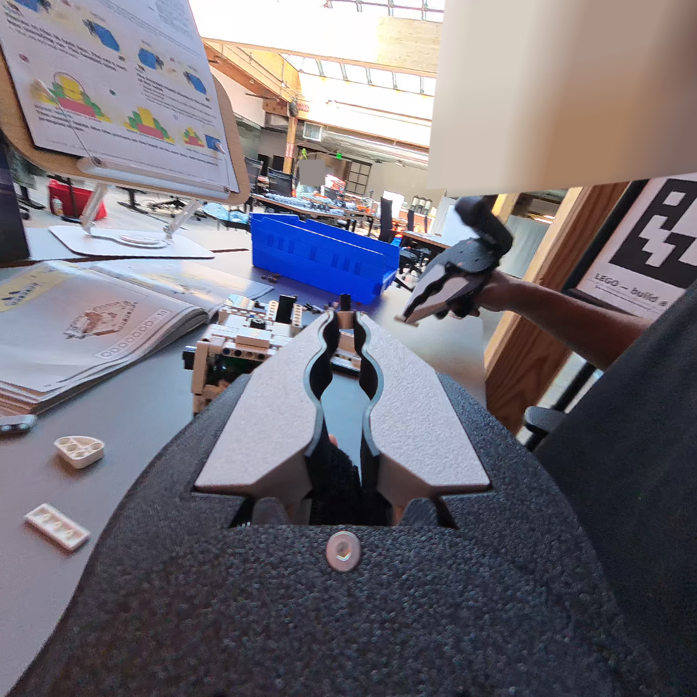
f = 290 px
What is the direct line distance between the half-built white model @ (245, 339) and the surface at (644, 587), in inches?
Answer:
12.5 inches
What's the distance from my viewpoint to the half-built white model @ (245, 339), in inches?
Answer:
8.4 inches
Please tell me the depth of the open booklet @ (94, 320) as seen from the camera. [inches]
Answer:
11.2 inches
